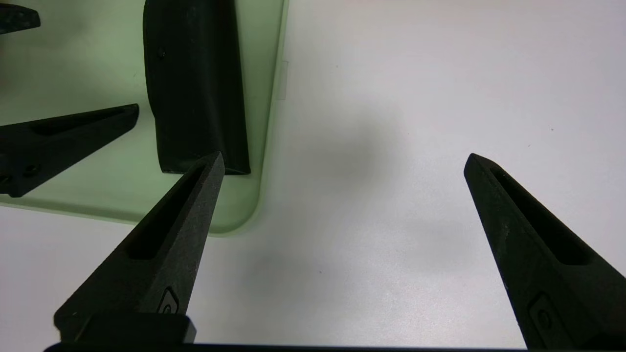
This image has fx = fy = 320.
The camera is two hundred forty-two millimetres above the tabletop.
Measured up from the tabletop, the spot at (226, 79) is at thirty-five millimetres.
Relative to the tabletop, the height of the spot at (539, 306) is one hundred sixty-one millimetres.
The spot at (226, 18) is thirty-two millimetres above the tabletop.
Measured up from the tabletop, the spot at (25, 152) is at one hundred twenty-two millimetres.
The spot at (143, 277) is one hundred seventy-eight millimetres above the tabletop.
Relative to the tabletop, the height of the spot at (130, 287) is one hundred eighty-one millimetres.
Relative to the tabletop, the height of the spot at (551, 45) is zero millimetres.
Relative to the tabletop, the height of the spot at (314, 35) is zero millimetres.
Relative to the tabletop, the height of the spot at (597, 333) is one hundred seventy-six millimetres.
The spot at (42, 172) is one hundred eleven millimetres above the tabletop.
